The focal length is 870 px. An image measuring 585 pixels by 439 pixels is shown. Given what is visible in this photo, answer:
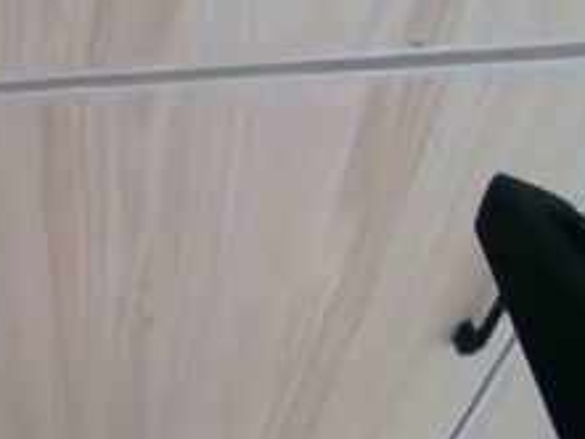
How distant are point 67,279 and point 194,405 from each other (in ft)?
0.540

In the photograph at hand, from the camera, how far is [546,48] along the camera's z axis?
16.79 inches

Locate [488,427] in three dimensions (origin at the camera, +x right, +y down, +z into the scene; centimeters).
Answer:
(13.5, 15.0, 66.2)

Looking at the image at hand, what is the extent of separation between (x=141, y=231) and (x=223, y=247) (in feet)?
0.156

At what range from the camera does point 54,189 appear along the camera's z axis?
0.406 metres

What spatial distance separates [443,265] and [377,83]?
0.484 feet

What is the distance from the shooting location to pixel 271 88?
15.60 inches

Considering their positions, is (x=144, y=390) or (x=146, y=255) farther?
(x=144, y=390)

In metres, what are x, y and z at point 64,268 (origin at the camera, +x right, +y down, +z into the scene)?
(-0.120, 0.026, 0.444)

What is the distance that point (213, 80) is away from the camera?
390 mm

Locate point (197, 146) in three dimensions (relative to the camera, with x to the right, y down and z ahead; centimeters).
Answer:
(-4.6, -3.4, 41.0)

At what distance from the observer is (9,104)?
0.366 metres

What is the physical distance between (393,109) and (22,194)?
179mm

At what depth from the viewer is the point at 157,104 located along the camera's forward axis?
38.8 cm

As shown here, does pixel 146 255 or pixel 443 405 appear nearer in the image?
pixel 146 255

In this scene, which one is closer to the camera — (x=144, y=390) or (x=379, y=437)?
(x=144, y=390)

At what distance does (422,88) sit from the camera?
0.420 m

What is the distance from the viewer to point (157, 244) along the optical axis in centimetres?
44.9

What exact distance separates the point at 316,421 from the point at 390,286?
15.1 centimetres

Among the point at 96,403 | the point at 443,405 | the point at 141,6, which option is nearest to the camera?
the point at 141,6

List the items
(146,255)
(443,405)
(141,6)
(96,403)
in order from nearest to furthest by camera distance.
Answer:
(141,6), (146,255), (96,403), (443,405)

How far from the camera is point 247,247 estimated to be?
1.534 ft

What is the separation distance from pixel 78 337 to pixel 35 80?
0.177m
